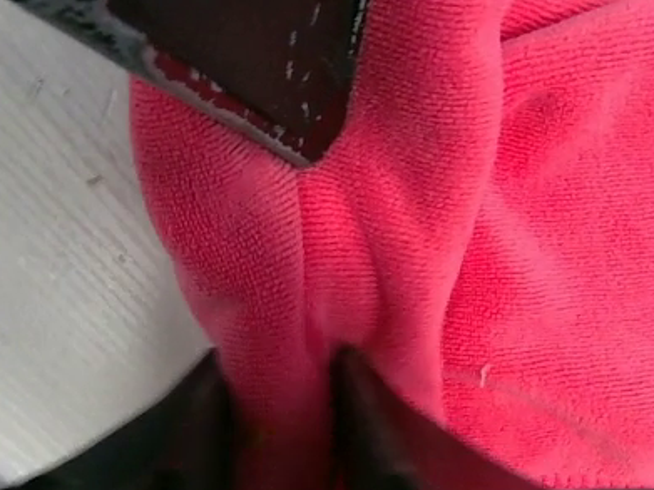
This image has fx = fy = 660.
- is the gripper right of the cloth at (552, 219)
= No.
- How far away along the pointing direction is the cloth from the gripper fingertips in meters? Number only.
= 0.034
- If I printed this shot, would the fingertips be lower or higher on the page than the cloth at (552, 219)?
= Lower.
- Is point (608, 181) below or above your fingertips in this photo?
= Above.
